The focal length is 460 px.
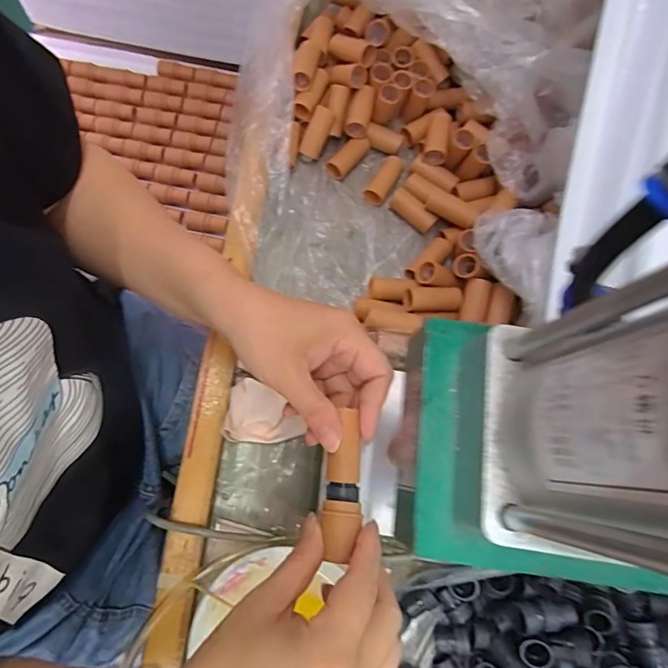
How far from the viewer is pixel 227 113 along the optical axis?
0.665 meters

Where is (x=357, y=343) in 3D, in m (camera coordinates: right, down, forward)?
(0.012, 0.006, 0.292)

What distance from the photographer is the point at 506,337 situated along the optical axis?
0.561 ft

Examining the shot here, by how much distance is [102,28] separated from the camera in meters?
0.757

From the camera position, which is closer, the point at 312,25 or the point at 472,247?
the point at 472,247

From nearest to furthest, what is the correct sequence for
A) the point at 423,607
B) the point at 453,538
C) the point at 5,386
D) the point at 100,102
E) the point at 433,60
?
the point at 453,538, the point at 5,386, the point at 423,607, the point at 433,60, the point at 100,102

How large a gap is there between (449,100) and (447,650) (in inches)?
18.96

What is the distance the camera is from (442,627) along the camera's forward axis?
37.5 centimetres

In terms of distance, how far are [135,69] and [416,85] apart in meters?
0.478

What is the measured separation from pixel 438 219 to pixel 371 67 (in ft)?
0.523

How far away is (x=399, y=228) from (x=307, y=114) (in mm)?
142

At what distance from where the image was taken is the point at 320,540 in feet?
0.884

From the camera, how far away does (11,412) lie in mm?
221

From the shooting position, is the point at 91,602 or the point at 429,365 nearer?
the point at 429,365

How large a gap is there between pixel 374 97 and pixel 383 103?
0.013 m

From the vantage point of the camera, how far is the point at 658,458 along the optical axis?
0.099 meters

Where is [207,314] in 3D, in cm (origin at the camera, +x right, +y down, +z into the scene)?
(-8.6, -1.3, 30.1)

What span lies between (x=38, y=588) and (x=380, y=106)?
48.4 centimetres

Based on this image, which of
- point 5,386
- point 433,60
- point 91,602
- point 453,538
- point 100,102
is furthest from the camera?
point 100,102

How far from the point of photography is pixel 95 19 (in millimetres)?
744

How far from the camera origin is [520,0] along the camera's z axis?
16.03 inches

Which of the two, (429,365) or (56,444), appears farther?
(56,444)

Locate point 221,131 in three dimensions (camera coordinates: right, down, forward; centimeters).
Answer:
(-16.7, -29.3, 65.5)
